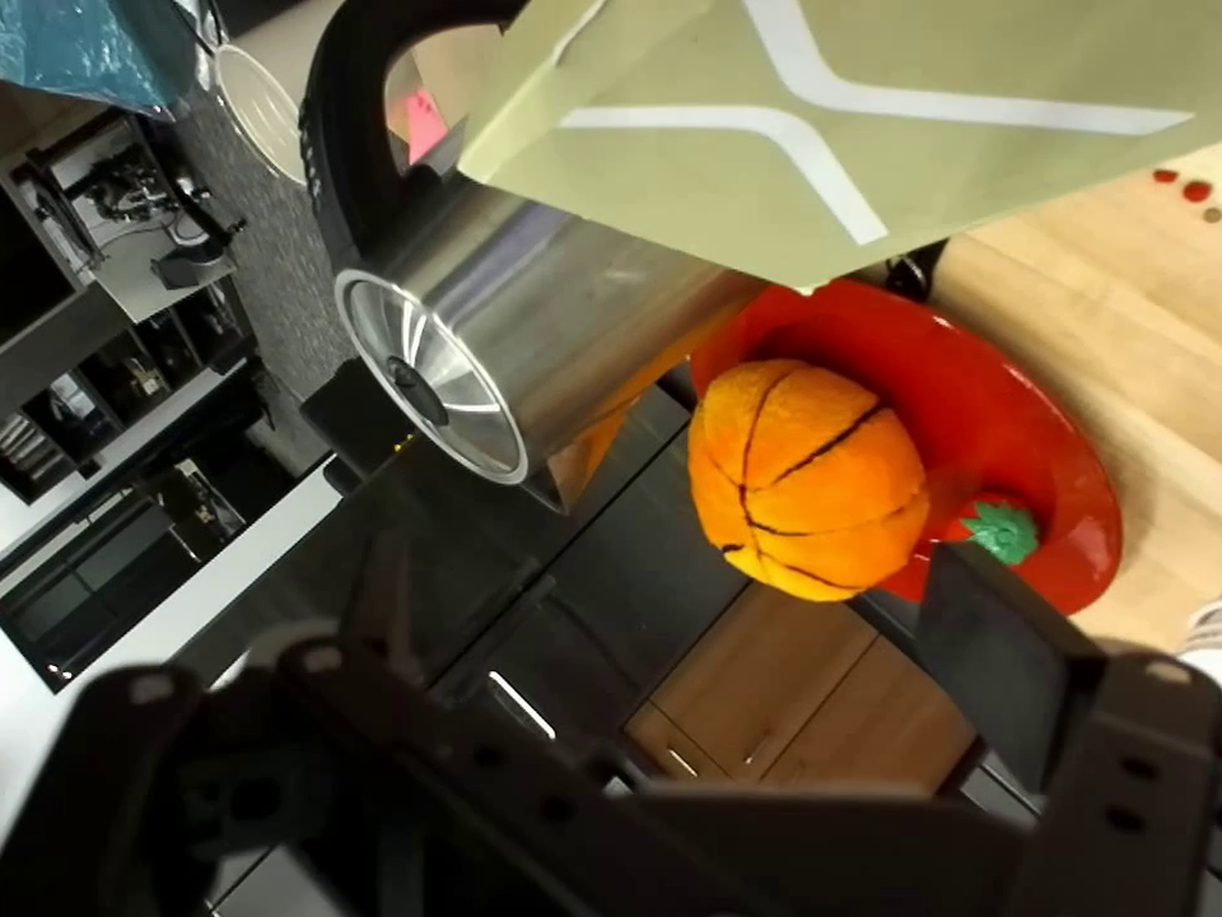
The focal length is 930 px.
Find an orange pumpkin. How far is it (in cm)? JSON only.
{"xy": [805, 478], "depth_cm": 49.3}
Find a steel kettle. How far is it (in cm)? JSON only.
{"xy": [559, 298], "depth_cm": 36.3}
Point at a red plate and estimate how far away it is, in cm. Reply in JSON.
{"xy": [1060, 445], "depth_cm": 45.2}
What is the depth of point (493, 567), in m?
2.451
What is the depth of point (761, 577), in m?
0.551
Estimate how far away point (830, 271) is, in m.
0.266
